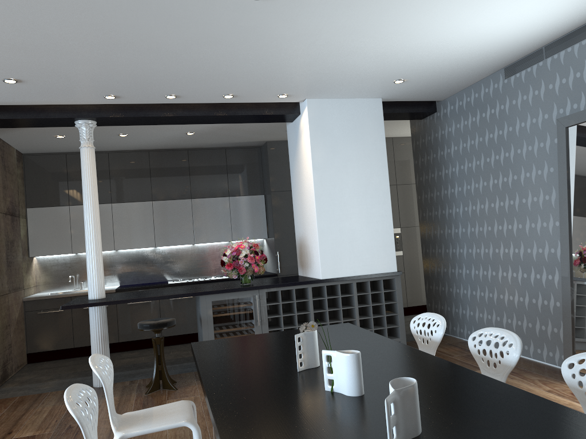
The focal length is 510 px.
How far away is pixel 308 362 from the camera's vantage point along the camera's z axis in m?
2.61

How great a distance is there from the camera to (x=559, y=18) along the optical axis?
405 cm

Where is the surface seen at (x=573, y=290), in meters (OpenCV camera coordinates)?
(2.40, 0.61, 4.35)

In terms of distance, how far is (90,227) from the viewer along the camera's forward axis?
217 inches

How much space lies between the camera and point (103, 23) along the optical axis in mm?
3507

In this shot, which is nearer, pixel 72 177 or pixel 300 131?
pixel 300 131

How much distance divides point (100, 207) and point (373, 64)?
4.86 m

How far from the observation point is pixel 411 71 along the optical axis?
16.8 feet

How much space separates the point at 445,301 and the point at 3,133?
19.6 ft

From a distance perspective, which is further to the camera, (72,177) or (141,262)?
(141,262)

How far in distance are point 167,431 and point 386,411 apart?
2.92 m

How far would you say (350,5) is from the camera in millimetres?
3532

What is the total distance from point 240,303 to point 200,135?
2.83 meters

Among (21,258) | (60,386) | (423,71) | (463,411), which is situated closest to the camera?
(463,411)

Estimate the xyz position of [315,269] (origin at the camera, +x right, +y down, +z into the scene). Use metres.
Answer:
(0.26, 0.58, 5.89)

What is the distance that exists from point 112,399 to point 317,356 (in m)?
1.23

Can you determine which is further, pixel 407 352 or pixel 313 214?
pixel 313 214

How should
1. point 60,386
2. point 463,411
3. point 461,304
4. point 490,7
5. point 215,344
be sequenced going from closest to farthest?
point 463,411, point 215,344, point 490,7, point 60,386, point 461,304

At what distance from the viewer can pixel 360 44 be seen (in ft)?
14.0

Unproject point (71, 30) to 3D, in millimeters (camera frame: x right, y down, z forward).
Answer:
(-1562, -1332, 3574)

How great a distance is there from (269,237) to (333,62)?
161 inches

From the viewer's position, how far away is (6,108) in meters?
5.26

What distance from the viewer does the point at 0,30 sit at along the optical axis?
3.49 metres
